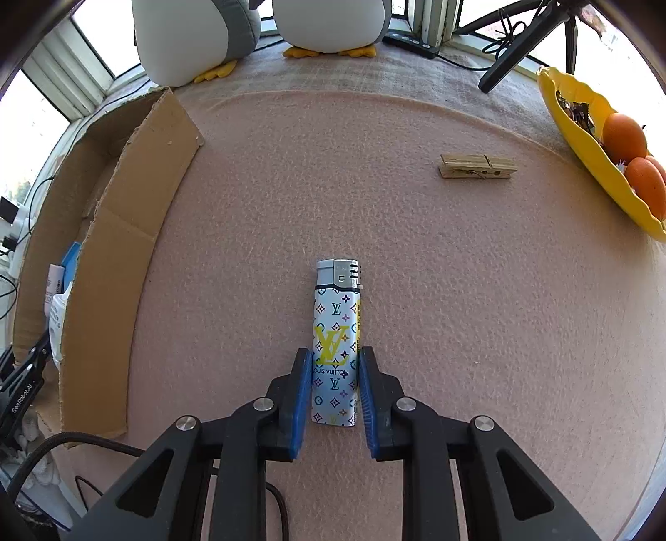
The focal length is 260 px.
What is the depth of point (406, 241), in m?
0.137
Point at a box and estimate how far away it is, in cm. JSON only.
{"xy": [125, 233], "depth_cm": 11.8}
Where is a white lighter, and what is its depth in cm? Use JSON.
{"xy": [335, 333], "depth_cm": 11.7}
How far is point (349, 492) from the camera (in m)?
0.109
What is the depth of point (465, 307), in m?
0.126
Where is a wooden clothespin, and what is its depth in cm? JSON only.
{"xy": [479, 167], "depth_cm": 13.3}
